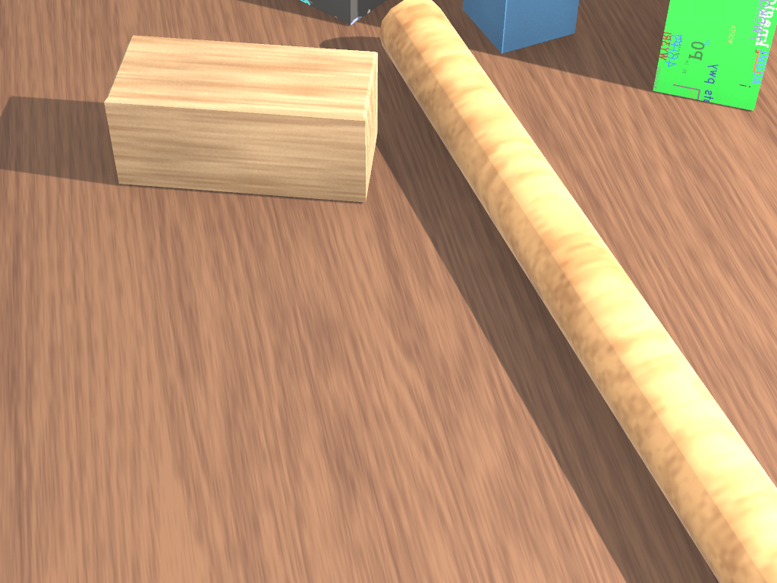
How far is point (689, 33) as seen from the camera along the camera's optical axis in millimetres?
457

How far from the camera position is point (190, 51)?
43.2 cm

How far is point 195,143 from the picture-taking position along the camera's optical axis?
16.68 inches

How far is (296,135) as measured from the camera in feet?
1.368

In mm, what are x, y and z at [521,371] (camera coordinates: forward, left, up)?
(386, -39, -23)

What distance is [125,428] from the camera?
37.0 centimetres

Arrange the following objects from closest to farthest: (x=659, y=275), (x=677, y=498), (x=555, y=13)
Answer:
(x=677, y=498), (x=659, y=275), (x=555, y=13)

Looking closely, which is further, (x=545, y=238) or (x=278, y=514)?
(x=545, y=238)

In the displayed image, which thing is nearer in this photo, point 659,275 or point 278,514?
point 278,514

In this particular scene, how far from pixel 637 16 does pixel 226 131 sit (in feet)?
0.601

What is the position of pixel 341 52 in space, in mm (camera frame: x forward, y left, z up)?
(433, 15, 78)

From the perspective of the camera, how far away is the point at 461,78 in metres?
0.441

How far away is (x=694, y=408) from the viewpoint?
1.130 feet

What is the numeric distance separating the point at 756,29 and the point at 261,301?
193mm

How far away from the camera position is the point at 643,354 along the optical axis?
35.7 cm

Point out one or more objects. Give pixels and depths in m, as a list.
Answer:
- block [244,118]: 0.414 m

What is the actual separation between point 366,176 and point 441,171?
0.032 m

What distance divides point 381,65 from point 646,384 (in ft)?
0.616
